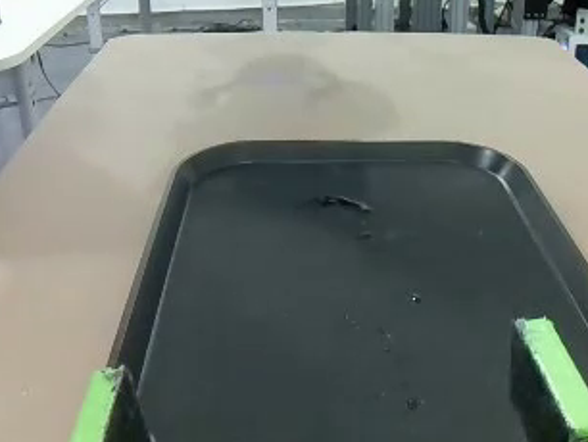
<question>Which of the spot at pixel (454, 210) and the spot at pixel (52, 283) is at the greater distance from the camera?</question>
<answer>spot at pixel (454, 210)</answer>
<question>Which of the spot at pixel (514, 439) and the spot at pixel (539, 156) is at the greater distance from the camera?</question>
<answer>spot at pixel (539, 156)</answer>
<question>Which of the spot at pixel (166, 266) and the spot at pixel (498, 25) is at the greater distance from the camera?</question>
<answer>spot at pixel (498, 25)</answer>
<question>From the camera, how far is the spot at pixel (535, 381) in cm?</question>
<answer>12.1</answer>
